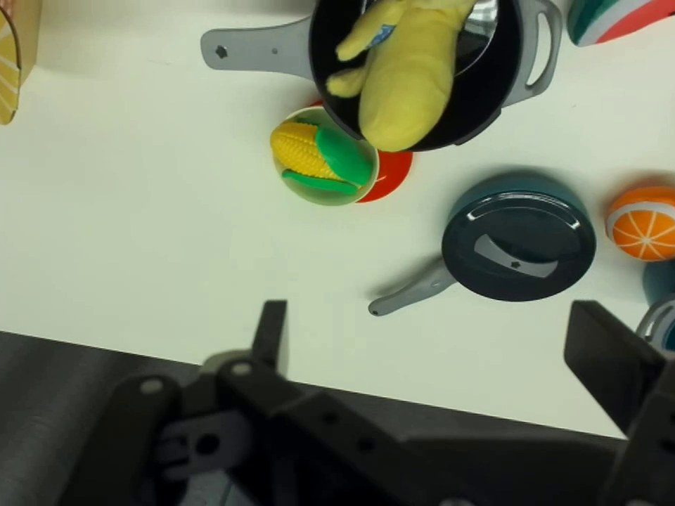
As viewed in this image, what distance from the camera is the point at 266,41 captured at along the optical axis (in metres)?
0.302

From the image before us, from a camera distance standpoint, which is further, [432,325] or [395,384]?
[395,384]

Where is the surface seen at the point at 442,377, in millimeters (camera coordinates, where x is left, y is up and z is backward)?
(-117, -139, -579)

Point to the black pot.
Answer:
[491, 91]

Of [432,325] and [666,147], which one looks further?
[432,325]

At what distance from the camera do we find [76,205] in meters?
0.517

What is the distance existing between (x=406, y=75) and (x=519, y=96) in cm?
6.3

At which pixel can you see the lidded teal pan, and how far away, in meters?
(517, 246), 0.401 meters

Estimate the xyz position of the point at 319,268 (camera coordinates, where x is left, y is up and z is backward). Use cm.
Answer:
(1.8, -1.6, -50.6)

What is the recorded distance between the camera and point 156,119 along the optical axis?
43.2cm

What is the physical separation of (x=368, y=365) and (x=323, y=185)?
0.281m

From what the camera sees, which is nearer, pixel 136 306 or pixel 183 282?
pixel 183 282

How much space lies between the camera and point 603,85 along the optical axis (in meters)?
0.347

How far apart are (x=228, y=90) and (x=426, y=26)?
0.184 m

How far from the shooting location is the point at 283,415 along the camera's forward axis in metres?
0.092

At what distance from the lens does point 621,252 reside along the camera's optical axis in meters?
0.425

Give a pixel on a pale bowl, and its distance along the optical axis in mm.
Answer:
[329,200], 395 mm

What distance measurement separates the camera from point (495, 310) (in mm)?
495

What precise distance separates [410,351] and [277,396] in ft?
1.550

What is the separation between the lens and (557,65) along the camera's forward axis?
34.4 cm
